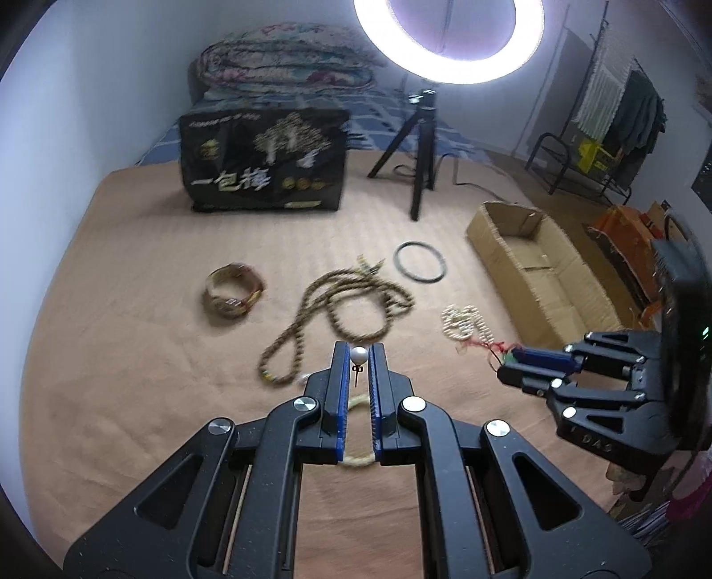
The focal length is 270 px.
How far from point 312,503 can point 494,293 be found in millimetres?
324

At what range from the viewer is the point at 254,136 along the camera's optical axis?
0.30 metres

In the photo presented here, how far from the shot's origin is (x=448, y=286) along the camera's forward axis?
1.092ft

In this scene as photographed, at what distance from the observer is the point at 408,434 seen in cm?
6.9

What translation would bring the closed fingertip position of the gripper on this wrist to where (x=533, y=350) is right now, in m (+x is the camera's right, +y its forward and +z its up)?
(0.132, 0.039, -0.018)

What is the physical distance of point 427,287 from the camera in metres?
0.33

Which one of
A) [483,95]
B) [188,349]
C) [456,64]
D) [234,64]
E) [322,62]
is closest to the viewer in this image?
[188,349]

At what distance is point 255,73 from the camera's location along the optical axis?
0.76 m

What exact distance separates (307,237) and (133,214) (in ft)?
1.00

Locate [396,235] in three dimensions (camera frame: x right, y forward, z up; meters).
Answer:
(0.055, 0.382, 0.064)

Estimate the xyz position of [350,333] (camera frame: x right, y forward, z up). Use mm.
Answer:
(-7, 271, -53)

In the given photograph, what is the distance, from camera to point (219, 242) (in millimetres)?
321

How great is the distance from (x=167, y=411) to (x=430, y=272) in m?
0.34

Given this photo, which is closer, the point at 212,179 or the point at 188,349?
the point at 188,349

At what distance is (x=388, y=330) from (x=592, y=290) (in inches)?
13.28

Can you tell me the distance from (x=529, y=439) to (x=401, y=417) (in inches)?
10.16

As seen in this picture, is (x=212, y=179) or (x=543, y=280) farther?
(x=543, y=280)

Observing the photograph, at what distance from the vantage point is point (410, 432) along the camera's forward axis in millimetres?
70

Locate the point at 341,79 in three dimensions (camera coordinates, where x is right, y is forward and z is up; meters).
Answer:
(-0.060, 0.881, 0.804)

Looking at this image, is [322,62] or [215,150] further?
[322,62]

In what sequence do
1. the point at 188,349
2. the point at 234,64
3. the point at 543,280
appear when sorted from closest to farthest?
the point at 188,349
the point at 543,280
the point at 234,64

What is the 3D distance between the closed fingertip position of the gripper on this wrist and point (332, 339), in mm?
138

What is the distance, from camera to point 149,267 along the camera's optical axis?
0.28m

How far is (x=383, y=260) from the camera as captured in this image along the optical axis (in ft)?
1.13

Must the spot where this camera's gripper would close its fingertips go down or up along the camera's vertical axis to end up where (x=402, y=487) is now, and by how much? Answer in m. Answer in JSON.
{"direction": "down", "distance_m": 0.141}

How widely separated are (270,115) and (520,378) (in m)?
0.37

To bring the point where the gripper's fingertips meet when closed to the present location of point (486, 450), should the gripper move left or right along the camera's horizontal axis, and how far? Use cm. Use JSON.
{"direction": "right", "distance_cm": 3.3}
